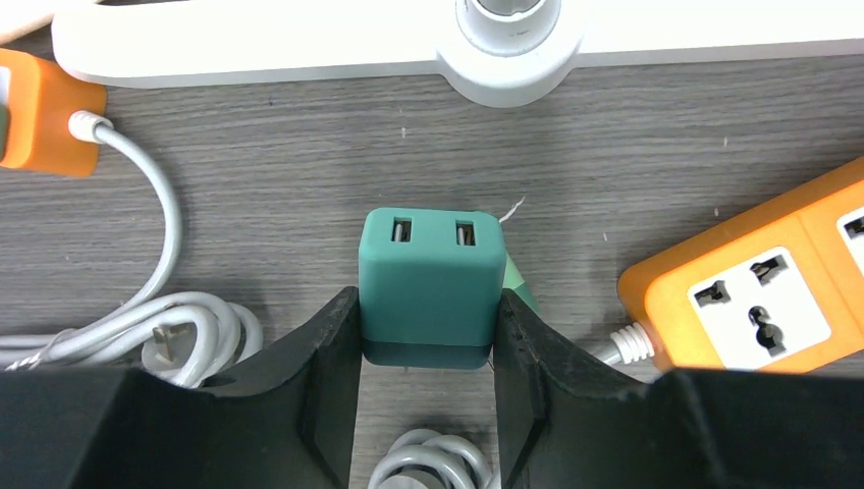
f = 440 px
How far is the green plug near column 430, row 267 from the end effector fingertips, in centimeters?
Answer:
3.6 cm.
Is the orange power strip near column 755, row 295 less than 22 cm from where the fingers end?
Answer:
Yes.
